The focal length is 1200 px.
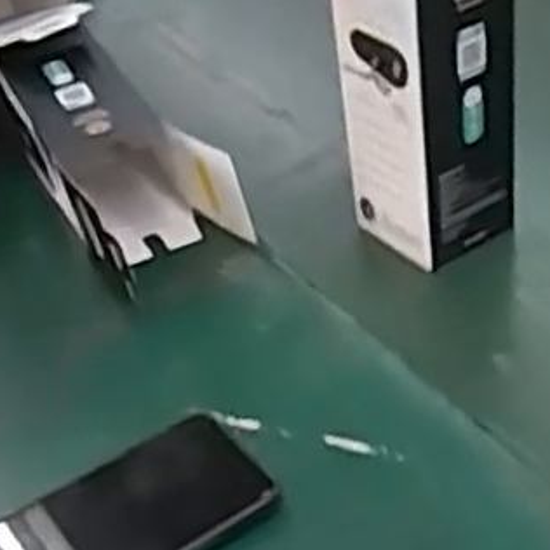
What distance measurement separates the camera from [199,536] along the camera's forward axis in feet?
1.860

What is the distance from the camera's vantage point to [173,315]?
2.370 feet

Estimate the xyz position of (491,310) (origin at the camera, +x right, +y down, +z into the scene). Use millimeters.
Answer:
(139, 23, 768)

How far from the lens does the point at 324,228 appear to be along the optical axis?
845mm

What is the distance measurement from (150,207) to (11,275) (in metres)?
0.096

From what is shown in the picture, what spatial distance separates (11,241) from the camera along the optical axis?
2.694ft

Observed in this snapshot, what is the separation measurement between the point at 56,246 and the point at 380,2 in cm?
28.4

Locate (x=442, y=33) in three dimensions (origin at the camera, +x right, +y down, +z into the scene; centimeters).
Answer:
(9.4, -13.4, 65.8)

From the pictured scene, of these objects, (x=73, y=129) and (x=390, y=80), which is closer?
(x=390, y=80)

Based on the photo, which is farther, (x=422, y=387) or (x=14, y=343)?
(x=14, y=343)

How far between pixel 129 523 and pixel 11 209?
324 mm

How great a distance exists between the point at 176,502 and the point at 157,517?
12mm

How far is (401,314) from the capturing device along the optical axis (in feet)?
2.566

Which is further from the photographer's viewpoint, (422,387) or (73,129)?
(73,129)

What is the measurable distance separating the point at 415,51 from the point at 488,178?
105 millimetres

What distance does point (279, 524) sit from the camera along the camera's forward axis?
1.923 feet

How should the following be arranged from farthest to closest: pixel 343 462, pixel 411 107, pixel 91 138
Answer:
pixel 91 138
pixel 411 107
pixel 343 462

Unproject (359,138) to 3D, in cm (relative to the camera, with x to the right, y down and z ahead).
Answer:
(5.1, -8.2, 71.9)

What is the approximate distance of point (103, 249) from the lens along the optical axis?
73.0cm

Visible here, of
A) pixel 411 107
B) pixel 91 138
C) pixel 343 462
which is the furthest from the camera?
pixel 91 138

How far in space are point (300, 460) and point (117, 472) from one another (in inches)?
3.58

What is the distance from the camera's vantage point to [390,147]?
2.337 feet

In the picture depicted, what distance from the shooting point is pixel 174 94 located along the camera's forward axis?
1.115 meters
